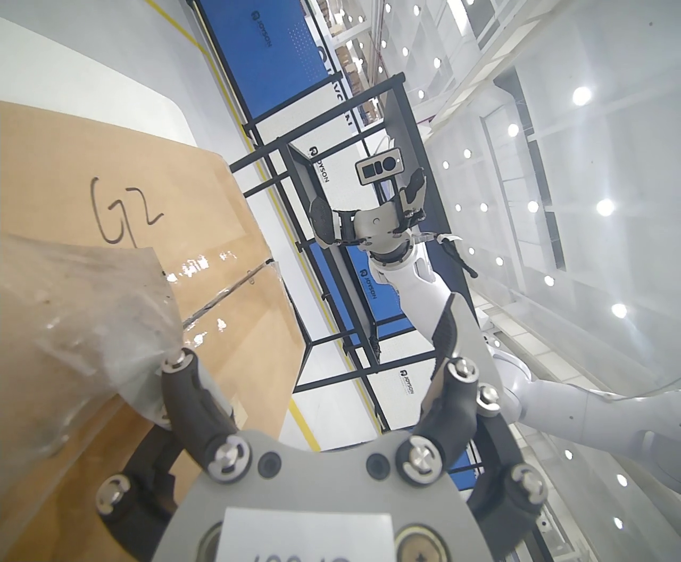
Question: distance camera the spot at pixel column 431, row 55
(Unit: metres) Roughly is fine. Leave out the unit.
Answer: 4.4

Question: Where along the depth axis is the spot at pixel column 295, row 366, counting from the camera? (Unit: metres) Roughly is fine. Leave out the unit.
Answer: 0.3

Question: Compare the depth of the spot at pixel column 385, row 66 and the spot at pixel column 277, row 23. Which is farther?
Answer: spot at pixel column 385, row 66

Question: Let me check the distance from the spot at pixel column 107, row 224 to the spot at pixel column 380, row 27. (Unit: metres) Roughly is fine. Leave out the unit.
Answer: 6.1

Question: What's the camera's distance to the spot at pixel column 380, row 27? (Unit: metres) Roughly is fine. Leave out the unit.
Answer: 4.2

